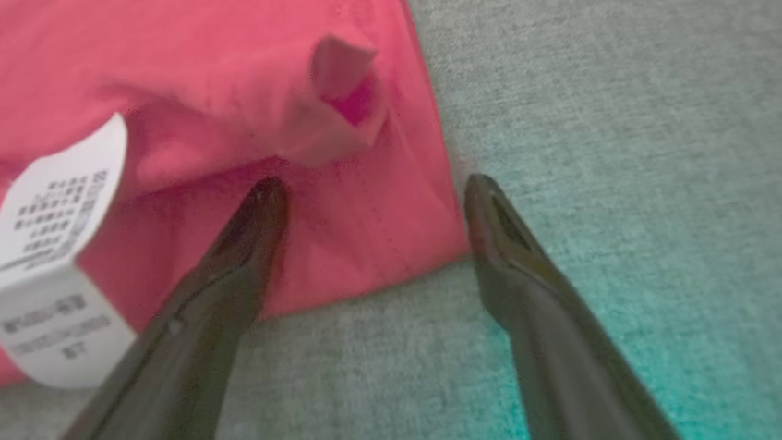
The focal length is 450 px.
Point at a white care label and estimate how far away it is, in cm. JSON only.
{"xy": [31, 299], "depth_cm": 7.2}
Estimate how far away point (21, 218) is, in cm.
8.2
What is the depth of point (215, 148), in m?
0.094
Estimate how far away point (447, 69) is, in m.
0.113
